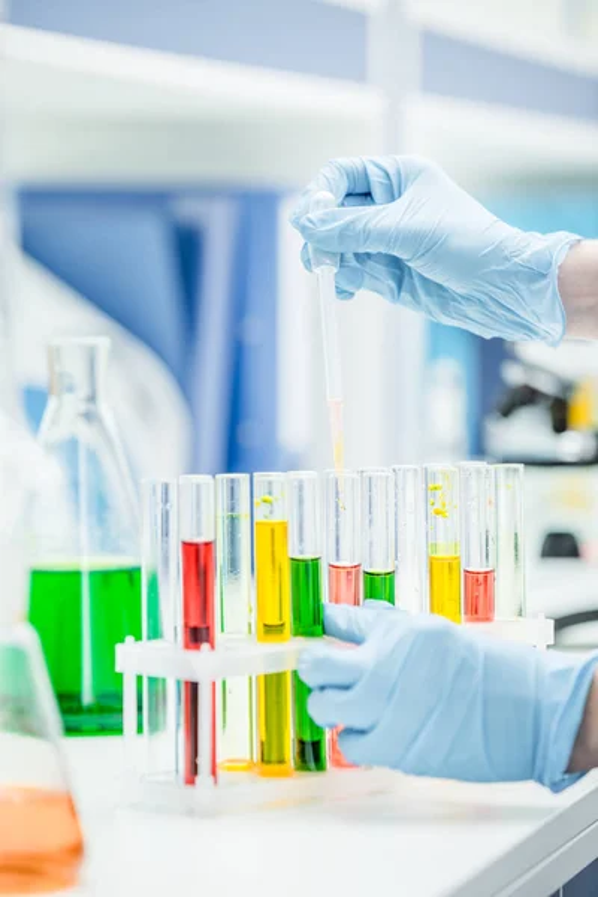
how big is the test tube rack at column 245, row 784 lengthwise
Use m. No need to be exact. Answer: 0.20
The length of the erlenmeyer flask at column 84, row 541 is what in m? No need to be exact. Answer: 0.20
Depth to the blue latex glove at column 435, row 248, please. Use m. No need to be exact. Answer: 1.01
